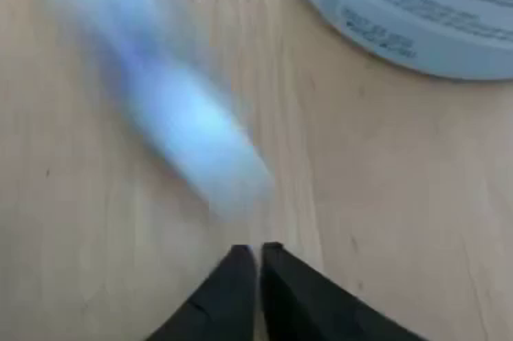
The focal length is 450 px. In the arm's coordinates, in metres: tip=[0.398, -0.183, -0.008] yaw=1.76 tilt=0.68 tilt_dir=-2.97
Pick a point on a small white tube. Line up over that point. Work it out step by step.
Small white tube: at (183, 102)
Going straight down, the gripper lands at: (253, 263)
Error right in the picture ≈ -0.018 m
Error up in the picture ≈ 0.037 m
Picture right, in the arm's axes = (cos(yaw), sin(yaw)) = (cos(1.76), sin(1.76)) = (-0.188, 0.982)
Picture up, in the arm's axes = (-sin(yaw), cos(yaw)) = (-0.982, -0.188)
Move = error right × picture right + error up × picture up = -0.018 × (-0.188, 0.982) + 0.037 × (-0.982, -0.188) = (-0.033, -0.025) m
New position = tip + move = (0.398, -0.183) + (-0.033, -0.025) = (0.365, -0.208) m
Distance to move = √((-0.033)² + (-0.025)²) = 0.041 m
Lined up already (within 0.02 m)? 0.041 ≥ 0.02, so no
